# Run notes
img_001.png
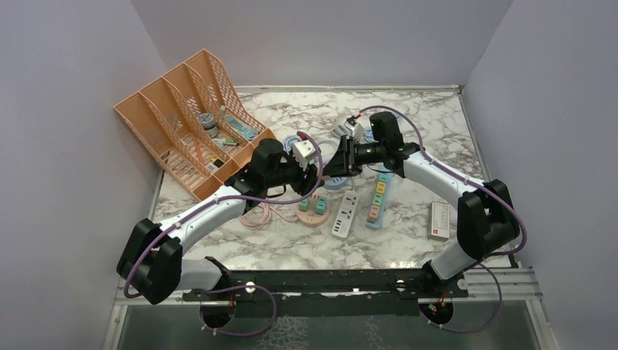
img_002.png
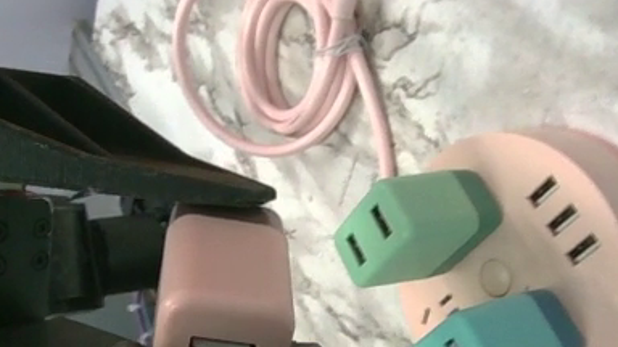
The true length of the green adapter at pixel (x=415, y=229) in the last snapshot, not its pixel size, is 0.060 m.
